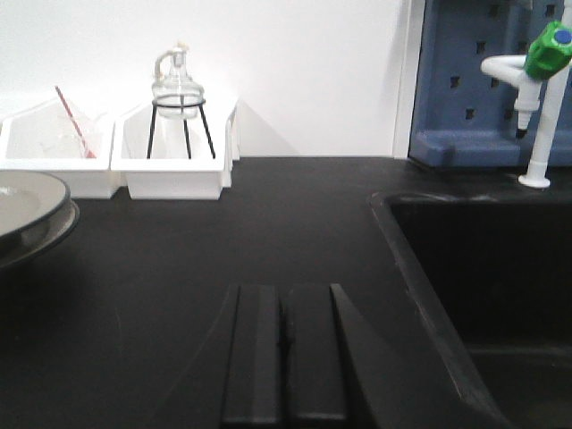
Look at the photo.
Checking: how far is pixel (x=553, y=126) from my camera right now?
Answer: 0.659 m
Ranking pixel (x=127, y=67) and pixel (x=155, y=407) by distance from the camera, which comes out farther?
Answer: pixel (x=127, y=67)
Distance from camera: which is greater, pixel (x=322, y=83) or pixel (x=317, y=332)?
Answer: pixel (x=322, y=83)
